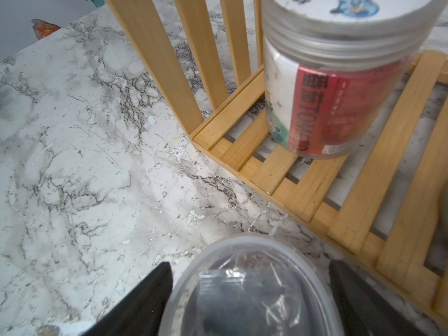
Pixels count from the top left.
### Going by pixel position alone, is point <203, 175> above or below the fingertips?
above

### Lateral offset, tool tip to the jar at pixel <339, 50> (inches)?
right: 1.5 inches

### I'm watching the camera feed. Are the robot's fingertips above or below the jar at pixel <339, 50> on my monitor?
below

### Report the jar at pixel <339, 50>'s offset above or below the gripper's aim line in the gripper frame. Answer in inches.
up: 3.7 inches

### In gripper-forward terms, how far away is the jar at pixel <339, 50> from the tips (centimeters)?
2.7 centimeters

